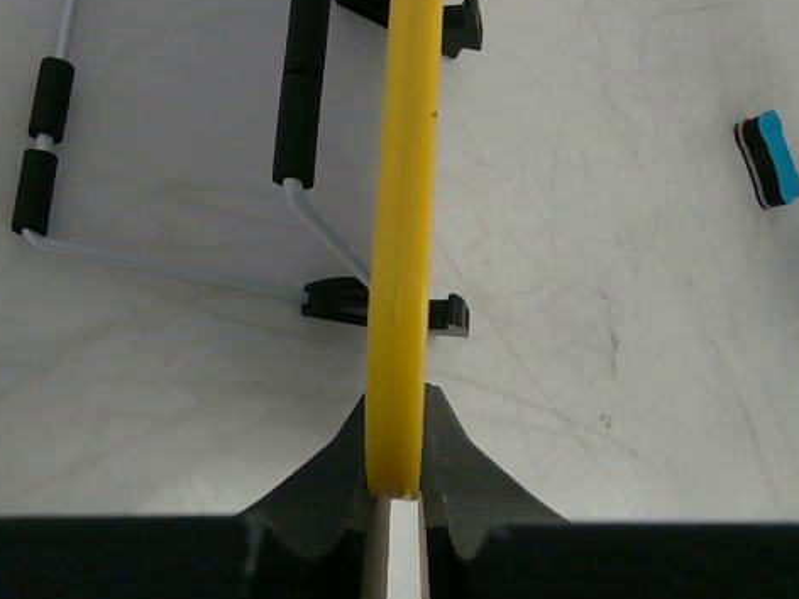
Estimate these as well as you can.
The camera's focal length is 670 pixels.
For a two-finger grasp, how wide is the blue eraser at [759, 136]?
Around 3.2 centimetres, I'd say.
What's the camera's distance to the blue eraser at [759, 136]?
It's about 49.6 centimetres away.
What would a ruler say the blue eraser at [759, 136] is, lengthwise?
It's 6.8 centimetres long.
